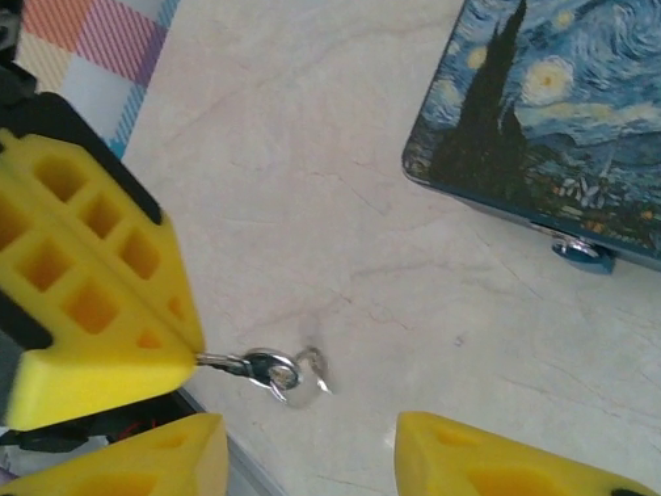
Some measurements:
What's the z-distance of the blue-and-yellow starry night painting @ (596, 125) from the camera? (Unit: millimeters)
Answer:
The camera is 221mm from the blue-and-yellow starry night painting @ (596, 125).
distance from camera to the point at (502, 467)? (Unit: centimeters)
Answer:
7cm.
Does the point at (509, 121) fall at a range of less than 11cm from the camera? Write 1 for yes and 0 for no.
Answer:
0
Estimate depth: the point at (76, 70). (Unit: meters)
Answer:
I'd say 0.65m.
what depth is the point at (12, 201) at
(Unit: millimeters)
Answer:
Roughly 96mm.
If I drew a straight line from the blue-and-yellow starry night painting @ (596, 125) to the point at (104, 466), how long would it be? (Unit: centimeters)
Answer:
I get 22cm.
